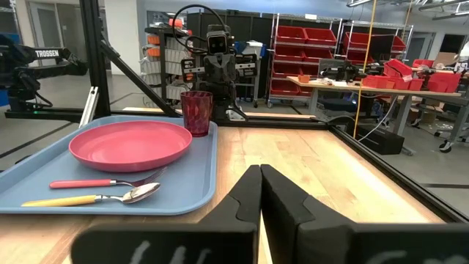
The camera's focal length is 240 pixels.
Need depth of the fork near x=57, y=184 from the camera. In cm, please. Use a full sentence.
Relative to the camera, the fork near x=57, y=184 sits at a depth of 38.4 cm.
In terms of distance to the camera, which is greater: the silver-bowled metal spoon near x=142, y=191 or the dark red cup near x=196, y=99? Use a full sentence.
Of the silver-bowled metal spoon near x=142, y=191 and the dark red cup near x=196, y=99, the one farther from the camera is the dark red cup.
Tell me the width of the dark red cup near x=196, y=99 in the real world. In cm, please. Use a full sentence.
The breadth of the dark red cup near x=196, y=99 is about 7.5 cm.
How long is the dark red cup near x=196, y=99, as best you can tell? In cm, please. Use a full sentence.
Taking its longest dimension, the dark red cup near x=196, y=99 measures about 12.4 cm.
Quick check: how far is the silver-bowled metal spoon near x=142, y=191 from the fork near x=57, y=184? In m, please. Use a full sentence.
Measured point to point, the silver-bowled metal spoon near x=142, y=191 and the fork near x=57, y=184 are 0.150 m apart.
